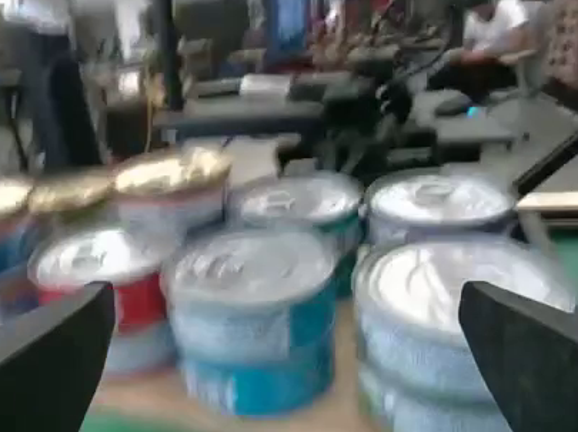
(1) Looking at the tins, how wide is it, in centimeters? Number only.
Solution: 7.8
(2) From where this photo was taken, how far away is the tins, in centimeters? Number only.
Solution: 19.6
